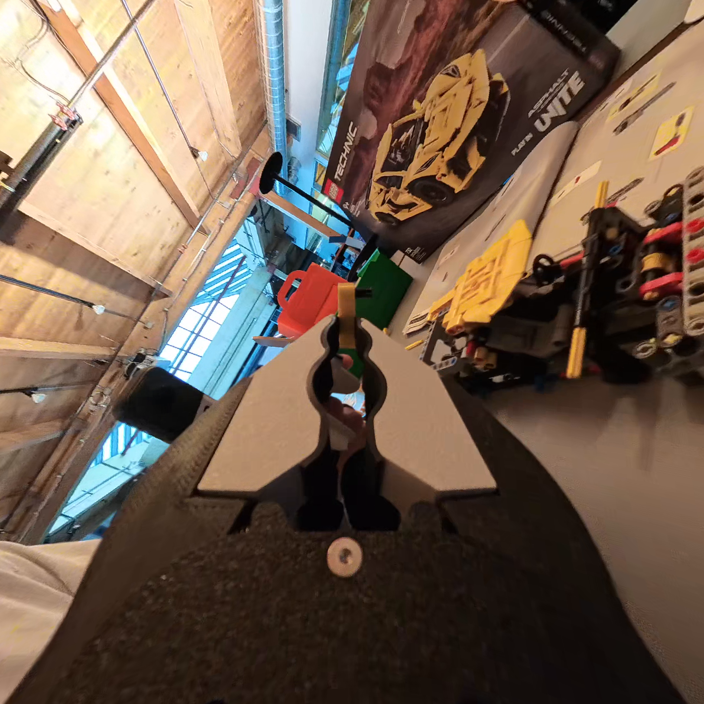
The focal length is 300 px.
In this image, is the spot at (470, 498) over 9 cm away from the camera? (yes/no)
No
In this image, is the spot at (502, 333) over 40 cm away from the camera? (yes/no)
No
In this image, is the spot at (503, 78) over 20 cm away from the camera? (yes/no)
Yes
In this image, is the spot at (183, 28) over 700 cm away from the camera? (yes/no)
No
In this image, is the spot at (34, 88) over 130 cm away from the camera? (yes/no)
Yes
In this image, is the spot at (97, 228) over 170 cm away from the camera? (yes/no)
Yes
